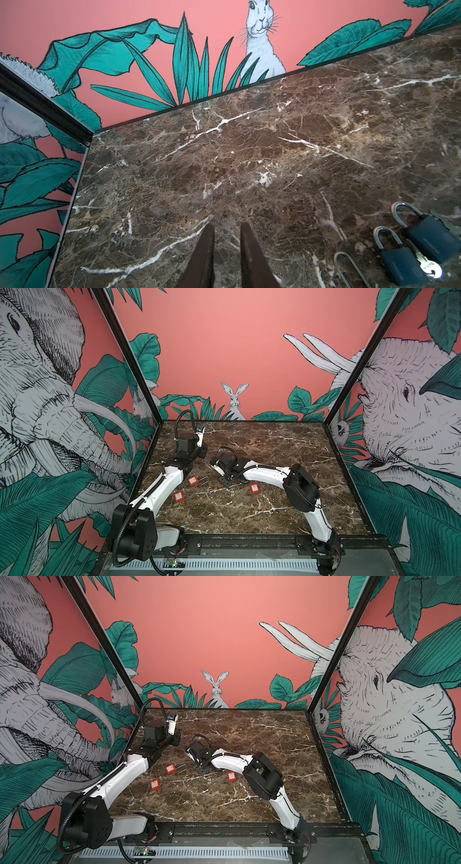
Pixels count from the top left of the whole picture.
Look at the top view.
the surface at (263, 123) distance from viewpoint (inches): 15
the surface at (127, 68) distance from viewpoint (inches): 15
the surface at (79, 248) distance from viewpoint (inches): 12
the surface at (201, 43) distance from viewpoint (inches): 15
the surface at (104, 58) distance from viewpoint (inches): 14
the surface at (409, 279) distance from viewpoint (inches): 8
